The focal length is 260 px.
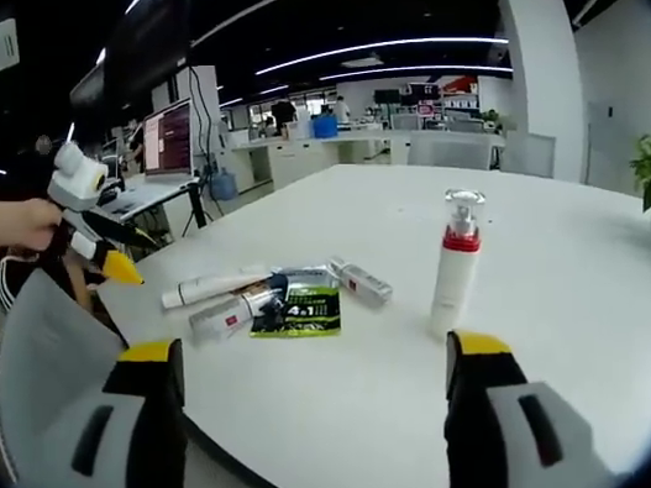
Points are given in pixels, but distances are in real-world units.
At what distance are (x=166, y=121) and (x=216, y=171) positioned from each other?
10.738 ft

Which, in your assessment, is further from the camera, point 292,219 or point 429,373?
point 292,219

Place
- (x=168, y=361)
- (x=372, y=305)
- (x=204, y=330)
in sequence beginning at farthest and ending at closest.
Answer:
(x=372, y=305) > (x=204, y=330) > (x=168, y=361)

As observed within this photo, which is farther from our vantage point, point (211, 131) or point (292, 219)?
point (211, 131)

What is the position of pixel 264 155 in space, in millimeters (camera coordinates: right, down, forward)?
(-944, -1385, 3814)

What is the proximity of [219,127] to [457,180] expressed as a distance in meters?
3.888

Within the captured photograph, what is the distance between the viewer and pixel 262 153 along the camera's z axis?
3.825 m

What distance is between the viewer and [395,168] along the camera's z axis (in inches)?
42.20

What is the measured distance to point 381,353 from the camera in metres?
0.268

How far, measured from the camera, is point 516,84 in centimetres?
173.1

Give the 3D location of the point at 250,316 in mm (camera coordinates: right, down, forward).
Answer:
(-101, 101, 334)

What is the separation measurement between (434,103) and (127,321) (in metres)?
5.213

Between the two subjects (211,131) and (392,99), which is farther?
(392,99)

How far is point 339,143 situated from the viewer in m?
2.961

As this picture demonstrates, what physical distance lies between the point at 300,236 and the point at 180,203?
1821 mm

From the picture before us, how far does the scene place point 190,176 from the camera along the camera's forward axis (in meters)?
0.629

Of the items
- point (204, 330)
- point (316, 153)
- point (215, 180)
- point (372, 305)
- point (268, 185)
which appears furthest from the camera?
point (268, 185)

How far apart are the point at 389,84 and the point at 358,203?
17.713ft

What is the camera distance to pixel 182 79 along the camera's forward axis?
3393mm

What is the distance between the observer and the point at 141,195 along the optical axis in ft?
1.971

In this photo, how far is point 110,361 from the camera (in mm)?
241

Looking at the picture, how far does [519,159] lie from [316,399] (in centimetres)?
192.4

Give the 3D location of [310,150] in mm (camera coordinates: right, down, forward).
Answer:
(-161, -1043, 2756)
